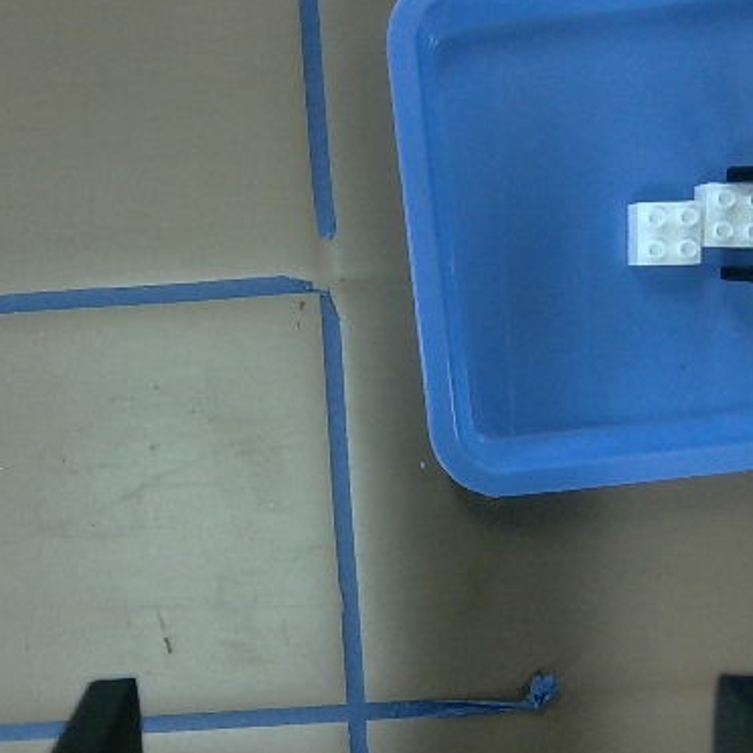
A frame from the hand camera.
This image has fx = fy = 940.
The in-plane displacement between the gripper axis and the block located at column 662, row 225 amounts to 14 cm right and 8 cm up.
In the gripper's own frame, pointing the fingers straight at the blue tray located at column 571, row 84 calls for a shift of 10 cm right and 16 cm up.
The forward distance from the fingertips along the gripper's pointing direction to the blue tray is 35 cm.
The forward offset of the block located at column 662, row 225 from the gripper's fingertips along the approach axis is 33 cm.
